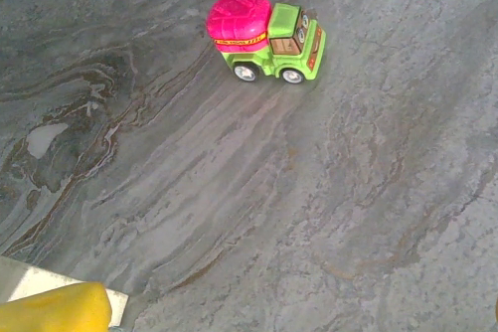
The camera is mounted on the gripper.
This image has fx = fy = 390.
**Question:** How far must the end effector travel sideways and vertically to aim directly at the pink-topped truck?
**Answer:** 1.7 cm to the left / 4.4 cm up

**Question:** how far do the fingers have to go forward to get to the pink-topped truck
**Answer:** 10.8 cm

